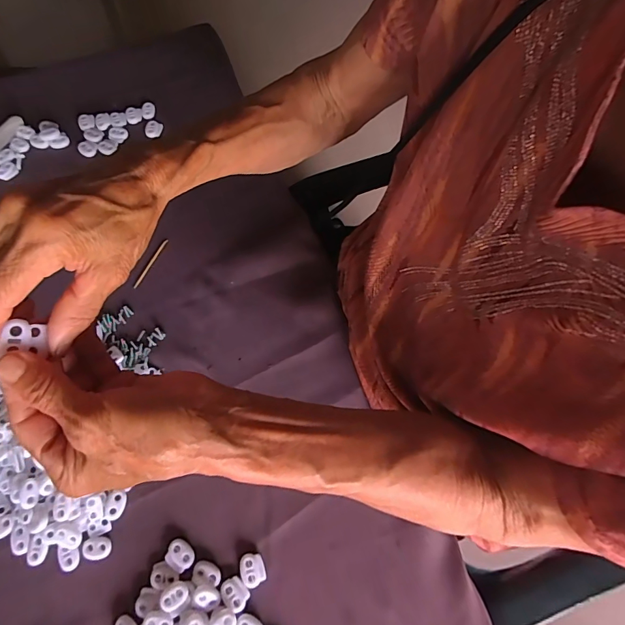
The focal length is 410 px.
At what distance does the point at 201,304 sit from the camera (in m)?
0.406

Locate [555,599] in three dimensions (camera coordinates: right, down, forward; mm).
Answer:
(192, 228, 399)

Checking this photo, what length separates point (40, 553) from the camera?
1.079 feet

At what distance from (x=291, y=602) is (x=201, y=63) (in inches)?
22.37

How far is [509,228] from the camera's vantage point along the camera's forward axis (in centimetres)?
24.3

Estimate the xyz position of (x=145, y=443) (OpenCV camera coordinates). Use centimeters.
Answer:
(-8.1, 6.1, 19.4)

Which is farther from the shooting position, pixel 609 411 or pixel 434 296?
pixel 434 296

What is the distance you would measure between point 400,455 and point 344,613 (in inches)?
6.69

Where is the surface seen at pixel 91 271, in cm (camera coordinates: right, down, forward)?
(-11.3, -2.2, 19.4)

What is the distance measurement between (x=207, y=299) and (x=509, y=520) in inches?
11.42

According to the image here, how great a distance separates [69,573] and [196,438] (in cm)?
23.4

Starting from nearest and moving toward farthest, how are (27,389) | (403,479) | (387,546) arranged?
1. (27,389)
2. (403,479)
3. (387,546)

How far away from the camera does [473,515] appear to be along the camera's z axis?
28.2cm

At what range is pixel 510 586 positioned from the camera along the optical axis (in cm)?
40.9

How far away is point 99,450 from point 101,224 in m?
0.108

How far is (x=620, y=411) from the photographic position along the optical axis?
0.197 m

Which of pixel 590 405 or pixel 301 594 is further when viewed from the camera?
pixel 301 594

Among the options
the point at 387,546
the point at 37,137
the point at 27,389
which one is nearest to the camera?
the point at 27,389

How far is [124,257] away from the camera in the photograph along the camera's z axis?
20.3 centimetres

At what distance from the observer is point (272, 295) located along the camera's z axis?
1.371ft

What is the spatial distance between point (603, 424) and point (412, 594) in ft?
0.809

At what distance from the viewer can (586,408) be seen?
8.30 inches
